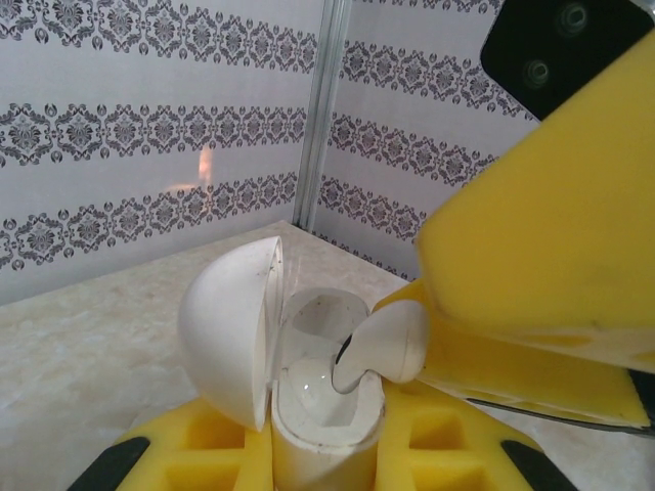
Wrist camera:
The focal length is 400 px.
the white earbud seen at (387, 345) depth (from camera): 2.9 inches.
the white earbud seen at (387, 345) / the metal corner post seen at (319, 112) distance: 31.8 inches.
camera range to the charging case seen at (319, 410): 2.7 inches.
